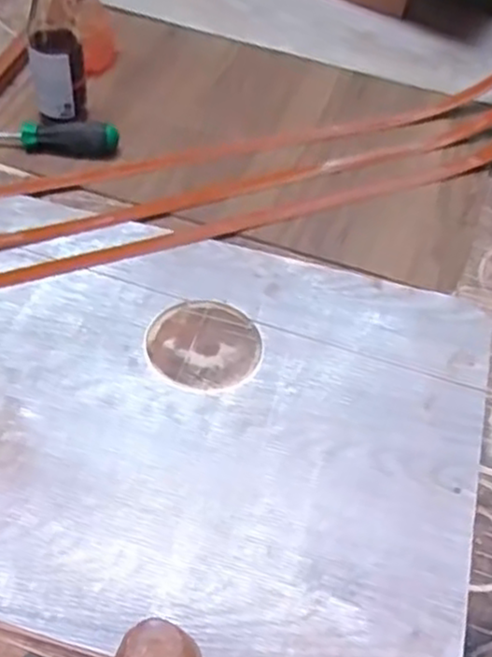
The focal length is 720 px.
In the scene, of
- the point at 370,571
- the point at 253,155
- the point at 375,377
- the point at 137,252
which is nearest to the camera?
the point at 370,571

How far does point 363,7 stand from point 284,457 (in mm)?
759

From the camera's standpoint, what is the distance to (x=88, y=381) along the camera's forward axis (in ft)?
2.292

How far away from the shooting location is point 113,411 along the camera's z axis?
0.680m

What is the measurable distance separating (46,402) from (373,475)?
317 millimetres

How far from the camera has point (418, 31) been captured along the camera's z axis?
1139 millimetres

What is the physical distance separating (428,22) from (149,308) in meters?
0.655

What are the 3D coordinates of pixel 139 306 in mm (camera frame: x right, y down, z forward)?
(-112, -19, 767)

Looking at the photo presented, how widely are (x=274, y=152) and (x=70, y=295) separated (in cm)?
33.9

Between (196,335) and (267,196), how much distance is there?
22.7 cm

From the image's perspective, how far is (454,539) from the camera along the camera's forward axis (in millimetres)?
622

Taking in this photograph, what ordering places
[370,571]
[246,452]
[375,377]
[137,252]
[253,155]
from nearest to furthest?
1. [370,571]
2. [246,452]
3. [375,377]
4. [137,252]
5. [253,155]

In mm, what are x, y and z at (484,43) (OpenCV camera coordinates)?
(334, -387, 1157)

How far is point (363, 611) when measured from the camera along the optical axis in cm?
56.7

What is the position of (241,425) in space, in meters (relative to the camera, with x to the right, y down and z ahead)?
(-0.005, 0.094, 0.681)

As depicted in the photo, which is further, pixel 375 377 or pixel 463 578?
pixel 375 377

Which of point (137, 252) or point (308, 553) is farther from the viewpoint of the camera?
point (137, 252)

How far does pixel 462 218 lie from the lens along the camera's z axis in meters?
0.903

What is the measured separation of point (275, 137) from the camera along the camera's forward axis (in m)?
0.979

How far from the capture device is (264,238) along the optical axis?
0.859m

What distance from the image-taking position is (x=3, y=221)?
0.830m

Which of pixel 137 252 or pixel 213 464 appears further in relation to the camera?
pixel 137 252

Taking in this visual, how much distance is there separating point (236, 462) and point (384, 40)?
27.99 inches
